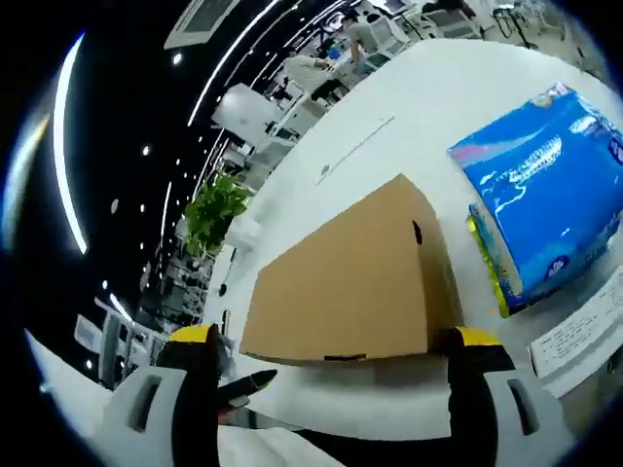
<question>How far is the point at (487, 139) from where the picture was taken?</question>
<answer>82 millimeters</answer>
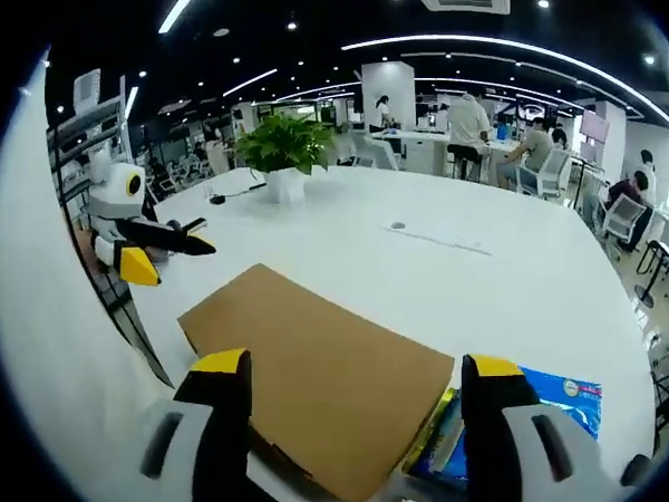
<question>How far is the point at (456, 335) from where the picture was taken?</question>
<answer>210 millimeters</answer>
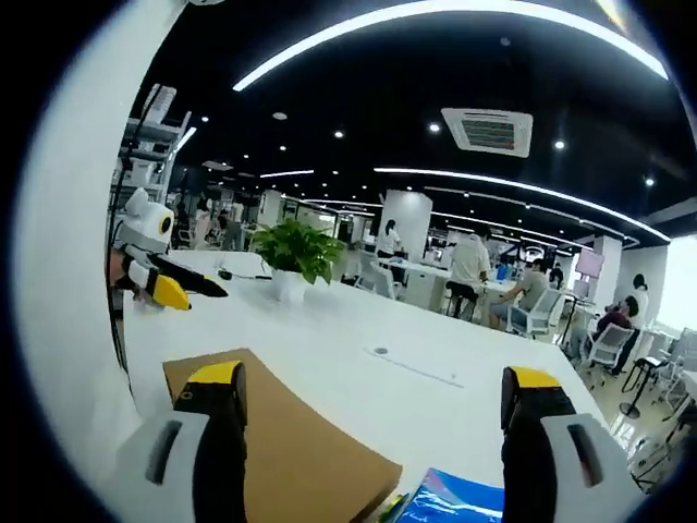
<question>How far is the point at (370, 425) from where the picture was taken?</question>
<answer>173 millimeters</answer>
